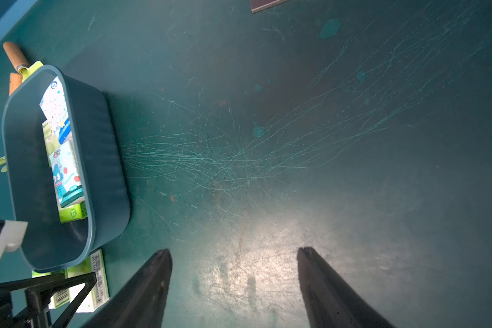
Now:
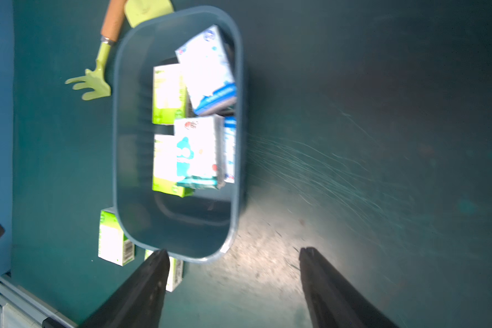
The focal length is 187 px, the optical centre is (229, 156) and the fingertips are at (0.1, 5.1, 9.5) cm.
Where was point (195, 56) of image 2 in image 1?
[50, 103]
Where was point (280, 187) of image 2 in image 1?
[152, 177]
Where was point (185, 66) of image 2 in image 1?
[47, 113]
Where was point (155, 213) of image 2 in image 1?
[59, 239]
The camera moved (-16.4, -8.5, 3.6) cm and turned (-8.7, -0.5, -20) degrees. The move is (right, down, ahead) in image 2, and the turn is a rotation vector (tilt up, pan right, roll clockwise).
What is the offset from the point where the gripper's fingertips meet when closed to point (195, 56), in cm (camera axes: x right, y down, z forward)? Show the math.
Match in image 1: (50, 103)
Lens distortion: small
Without the rotation = (50, 103) rotated by (8.7, 0.5, 20) degrees = (74, 8)
Parallax in x = 74 − 195 = -121 px
Pixels from centre = 74 − 229 = -155 px
Depth = (focal length × move right − pixels from centre × move ahead) ÷ parallax = (187 × (-16.4) − (-155) × 3.6) ÷ (-121) = (-3066.8 − (-558)) ÷ (-121) = -2508.8 ÷ (-121) = 20.7 cm
Right of the camera ≈ -3.8 cm
Down from the camera ≈ -10.3 cm
From the fingertips = (right, down, depth) − fingertips = (-3.8, -10.3, 20.7) − (0.1, 5.1, 9.5) = (-3.9, -15.4, 11.2) cm
Between the fingers? no
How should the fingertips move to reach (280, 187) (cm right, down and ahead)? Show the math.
Match in image 1: (152, 177)
Lens distortion: small
Without the rotation = (152, 177) rotated by (8.7, 0.5, 20) degrees = (156, 122)
Parallax in x = 156 − 280 = -124 px
Pixels from centre = 156 − 229 = -73 px
Depth = (focal length × move right − pixels from centre × move ahead) ÷ parallax = (187 × (-16.4) − (-73) × 3.6) ÷ (-124) = (-3066.8 − (-262.8)) ÷ (-124) = -2804 ÷ (-124) = 22.6 cm
Right of the camera ≈ 6.2 cm
Down from the camera ≈ 3.5 cm
From the fingertips = (right, down, depth) − fingertips = (6.2, 3.5, 22.6) − (0.1, 5.1, 9.5) = (6.1, -1.6, 13.1) cm
Between the fingers? no
